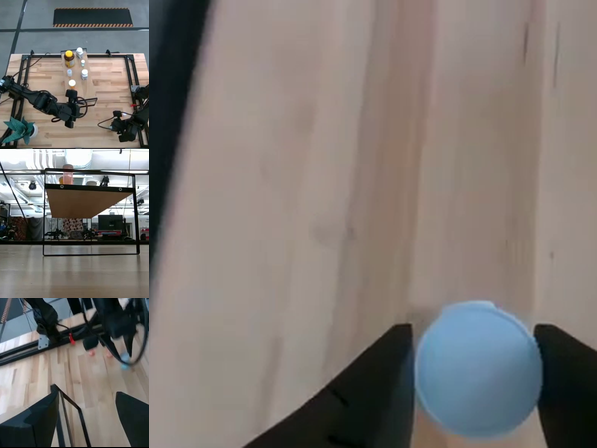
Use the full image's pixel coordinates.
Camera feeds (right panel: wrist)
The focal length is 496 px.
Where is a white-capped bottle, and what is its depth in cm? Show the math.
Pixel: (478, 374)
Edges: (478, 301), (478, 438)
Span in the image = 438 − 301 = 137 px
Actual span ≈ 2.6 cm
Depth = focal length × actual span / span in the image = 496 × 2.6 / 137 = 9.4 cm
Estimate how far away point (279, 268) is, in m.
0.186
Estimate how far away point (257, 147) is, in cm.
19.7
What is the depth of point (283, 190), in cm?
19.3
